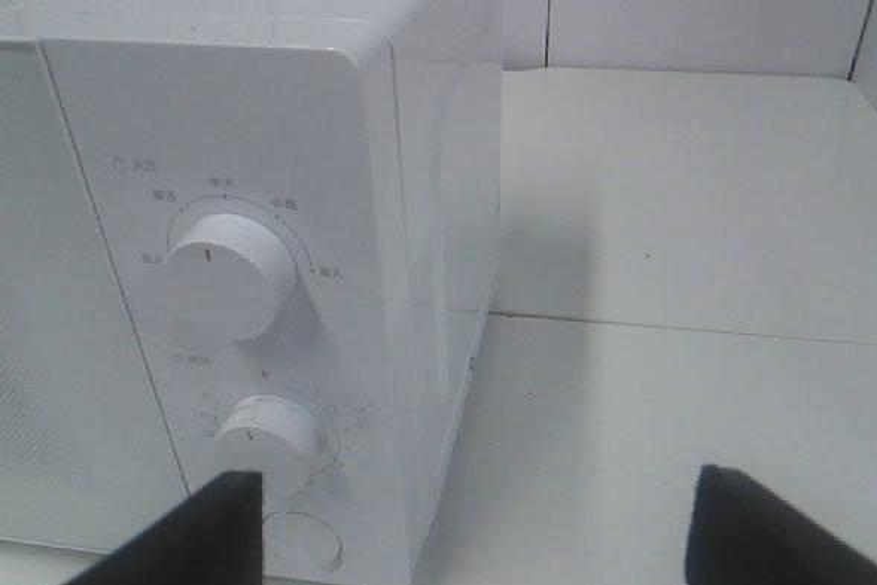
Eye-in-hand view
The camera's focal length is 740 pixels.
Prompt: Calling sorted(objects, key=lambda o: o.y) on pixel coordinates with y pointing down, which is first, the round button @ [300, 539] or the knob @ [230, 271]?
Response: the knob

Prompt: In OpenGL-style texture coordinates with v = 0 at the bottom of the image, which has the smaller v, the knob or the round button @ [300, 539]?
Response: the round button

